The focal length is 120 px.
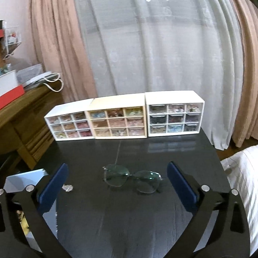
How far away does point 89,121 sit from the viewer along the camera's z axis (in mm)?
378

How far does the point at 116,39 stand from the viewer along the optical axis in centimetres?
63.0

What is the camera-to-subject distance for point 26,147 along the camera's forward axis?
15.28 inches

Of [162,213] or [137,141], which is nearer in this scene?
[162,213]

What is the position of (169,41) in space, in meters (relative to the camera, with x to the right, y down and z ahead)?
(0.275, -0.549, 0.601)

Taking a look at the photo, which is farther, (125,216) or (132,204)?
(132,204)

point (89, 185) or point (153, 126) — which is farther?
point (153, 126)

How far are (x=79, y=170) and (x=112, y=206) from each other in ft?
0.485

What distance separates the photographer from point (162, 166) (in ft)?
0.945

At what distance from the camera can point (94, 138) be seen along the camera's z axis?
1.360ft

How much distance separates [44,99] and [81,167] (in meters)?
0.441

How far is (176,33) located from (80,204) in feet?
3.107

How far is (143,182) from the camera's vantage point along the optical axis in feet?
0.845

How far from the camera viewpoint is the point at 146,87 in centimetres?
80.8

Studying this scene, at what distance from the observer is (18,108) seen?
29.5 cm

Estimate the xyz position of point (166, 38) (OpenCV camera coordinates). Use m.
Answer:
(0.252, -0.568, 0.590)

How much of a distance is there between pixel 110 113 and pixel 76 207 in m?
0.273
